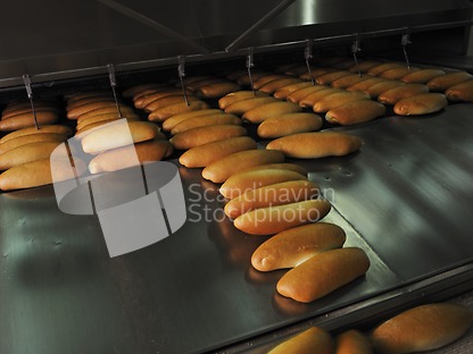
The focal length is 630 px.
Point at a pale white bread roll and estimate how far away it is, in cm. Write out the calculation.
Location: (316, 144)
Edge pixels: (266, 146), (362, 143)
Apparent span = sqrt((362 - 266)**2 + (146 - 143)**2) = 96 px
Actual span ~ 27.6 cm
Distance from the camera = focal length * actual span / apparent span = 630 * 27.6 / 96 = 181.1 cm
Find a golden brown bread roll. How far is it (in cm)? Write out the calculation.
Location: (297, 245)
Edge pixels: (251, 261), (342, 230)
Apparent span = sqrt((342 - 251)**2 + (261 - 230)**2) = 96 px
Actual span ~ 20.9 cm
Distance from the camera = focal length * actual span / apparent span = 630 * 20.9 / 96 = 137.2 cm
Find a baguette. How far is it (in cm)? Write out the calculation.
Location: (282, 217)
Edge pixels: (234, 226), (330, 207)
Apparent span = sqrt((330 - 234)**2 + (226 - 207)**2) = 98 px
Actual span ~ 22.6 cm
Distance from the camera = focal length * actual span / apparent span = 630 * 22.6 / 98 = 145.3 cm
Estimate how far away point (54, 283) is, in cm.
140.0
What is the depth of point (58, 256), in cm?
147.9
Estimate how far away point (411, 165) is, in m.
1.775
